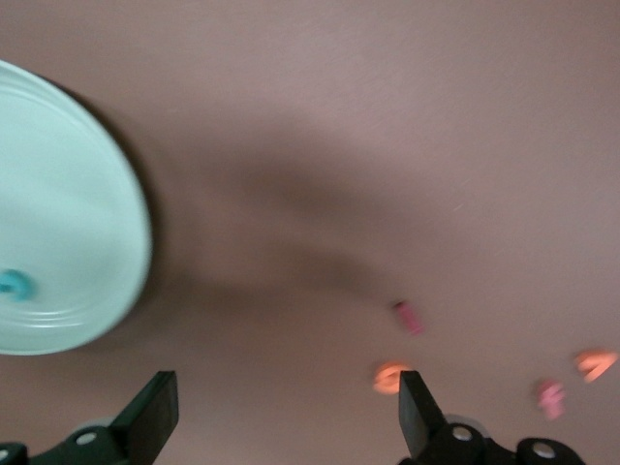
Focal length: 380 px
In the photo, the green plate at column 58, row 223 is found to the left of the gripper.
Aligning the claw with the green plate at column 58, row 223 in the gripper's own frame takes 0.166 meters left and 0.063 meters up.
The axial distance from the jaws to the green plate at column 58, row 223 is 0.100 meters.
